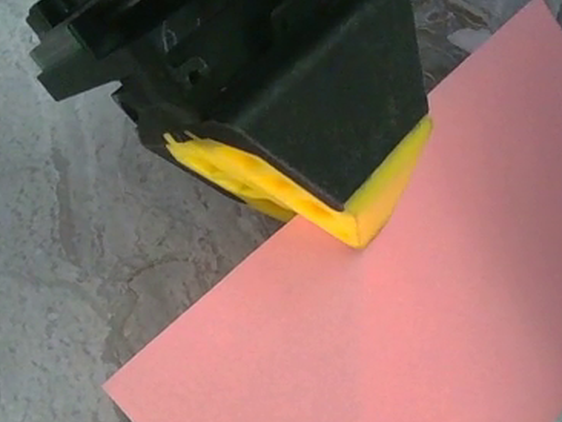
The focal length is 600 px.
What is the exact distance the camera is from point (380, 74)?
13.8cm

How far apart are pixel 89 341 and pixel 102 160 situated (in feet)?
0.215

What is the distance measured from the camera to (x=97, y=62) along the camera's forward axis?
127mm

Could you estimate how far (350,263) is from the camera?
17.1 cm

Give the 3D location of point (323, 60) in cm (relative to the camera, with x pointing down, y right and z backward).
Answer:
(-3.2, 0.9, -12.8)

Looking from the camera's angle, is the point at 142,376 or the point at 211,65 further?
the point at 142,376

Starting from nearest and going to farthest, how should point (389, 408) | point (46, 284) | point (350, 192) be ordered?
point (350, 192)
point (389, 408)
point (46, 284)

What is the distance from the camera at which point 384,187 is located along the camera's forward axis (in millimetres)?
145

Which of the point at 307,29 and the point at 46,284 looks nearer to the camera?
the point at 307,29

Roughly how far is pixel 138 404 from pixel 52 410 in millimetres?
39

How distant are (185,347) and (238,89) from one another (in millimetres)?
70

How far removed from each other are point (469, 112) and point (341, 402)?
0.100 meters

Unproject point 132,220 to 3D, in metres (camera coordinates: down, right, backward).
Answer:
(0.003, -0.050, -0.201)

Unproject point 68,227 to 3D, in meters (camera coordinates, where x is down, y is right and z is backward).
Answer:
(0.006, -0.071, -0.198)

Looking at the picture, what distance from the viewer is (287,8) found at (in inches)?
5.02

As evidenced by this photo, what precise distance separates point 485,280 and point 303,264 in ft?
0.188

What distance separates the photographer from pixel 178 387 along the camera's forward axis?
15.2cm

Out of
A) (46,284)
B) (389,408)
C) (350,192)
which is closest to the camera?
(350,192)

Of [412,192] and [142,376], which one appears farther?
[412,192]

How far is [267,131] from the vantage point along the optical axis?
121mm

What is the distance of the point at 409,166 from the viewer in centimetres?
15.2

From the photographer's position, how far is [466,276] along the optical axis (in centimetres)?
17.9

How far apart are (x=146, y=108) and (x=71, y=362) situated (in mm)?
91
